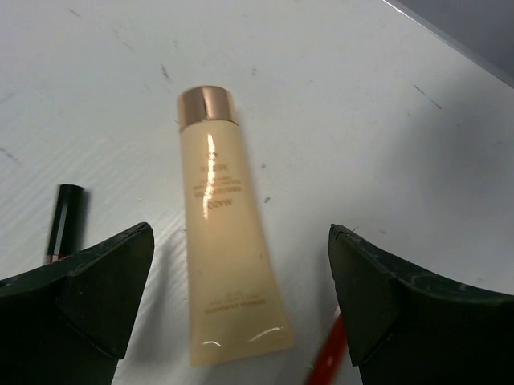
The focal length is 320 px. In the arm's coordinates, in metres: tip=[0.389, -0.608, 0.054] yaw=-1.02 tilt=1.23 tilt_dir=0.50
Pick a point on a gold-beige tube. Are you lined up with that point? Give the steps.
Gold-beige tube: at (238, 317)
Going straight down, the gripper lands at: (238, 235)
Offset right in the image: about 0.001 m
Offset up in the image: about -0.038 m
Image right, in the arm's axes = (cos(yaw), sin(yaw)) = (cos(-1.02), sin(-1.02)) = (0.523, -0.852)
Image up, in the arm's axes = (-sin(yaw), cos(yaw)) = (0.852, 0.523)
Move = offset right * image right + offset up * image up = 0.001 * (0.523, -0.852) + (-0.038) * (0.852, 0.523) = (-0.032, -0.021) m
New position = tip + move = (0.389, -0.608) + (-0.032, -0.021) = (0.357, -0.629) m
Distance to move = sqrt((-0.032)^2 + (-0.021)^2) = 0.038 m
Lined up (within 0.02 m)? 0.038 >= 0.02, so no
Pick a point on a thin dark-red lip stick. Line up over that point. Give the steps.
Thin dark-red lip stick: at (65, 232)
Going straight down, the gripper lands at: (238, 235)
Offset right in the image: about -0.090 m
Offset up in the image: about 0.002 m
Image right, in the arm's axes = (cos(yaw), sin(yaw)) = (cos(-1.02), sin(-1.02)) = (0.523, -0.852)
Image up, in the arm's axes = (-sin(yaw), cos(yaw)) = (0.852, 0.523)
Move = offset right * image right + offset up * image up = -0.090 * (0.523, -0.852) + 0.002 * (0.852, 0.523) = (-0.045, 0.078) m
New position = tip + move = (0.389, -0.608) + (-0.045, 0.078) = (0.344, -0.530) m
Distance to move = sqrt((-0.045)^2 + 0.078^2) = 0.090 m
Lined up already (within 0.02 m)? 0.090 >= 0.02, so no
